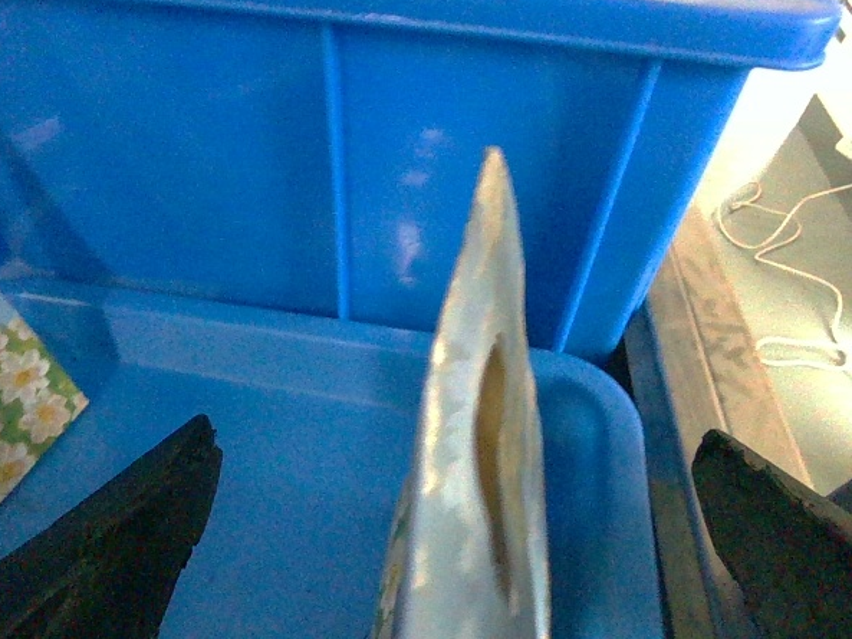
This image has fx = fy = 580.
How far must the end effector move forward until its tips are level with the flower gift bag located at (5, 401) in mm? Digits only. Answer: 100
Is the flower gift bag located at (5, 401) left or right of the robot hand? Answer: left
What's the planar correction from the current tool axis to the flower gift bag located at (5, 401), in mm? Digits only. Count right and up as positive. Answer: [-172, -77]
